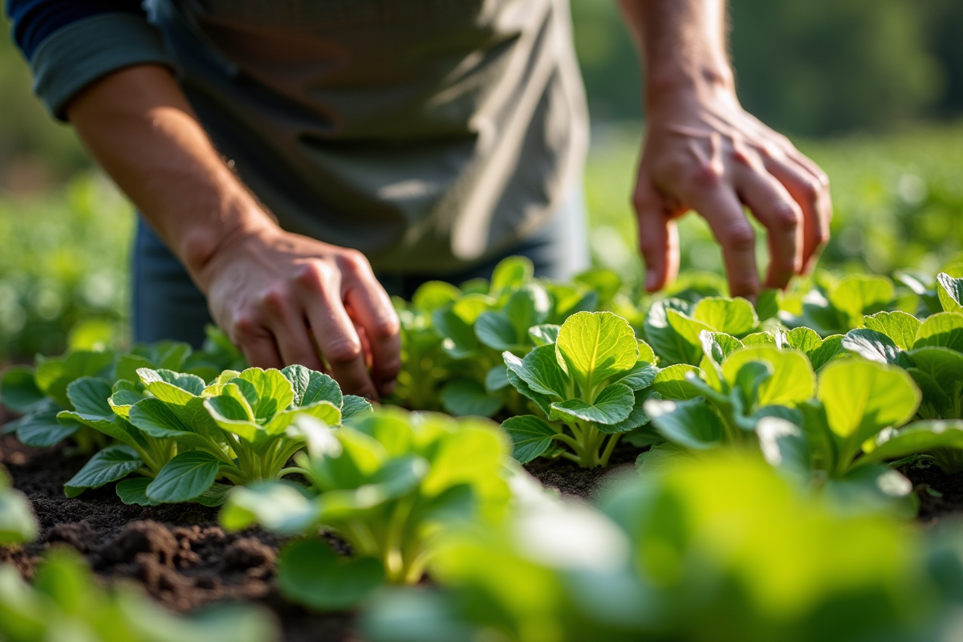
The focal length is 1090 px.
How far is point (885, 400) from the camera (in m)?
0.544
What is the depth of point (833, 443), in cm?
57.7
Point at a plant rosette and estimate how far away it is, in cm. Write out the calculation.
Location: (203, 429)
Opposite edges: (64, 487), (365, 400)
Apparent size = √((365 - 64)² + (487 - 400)²) = 313 px
True size ≈ 18.6 cm
Distance from the camera = focal length · true size / apparent size = 1090 · 18.6 / 313 = 64.8 cm
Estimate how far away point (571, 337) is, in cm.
65.5
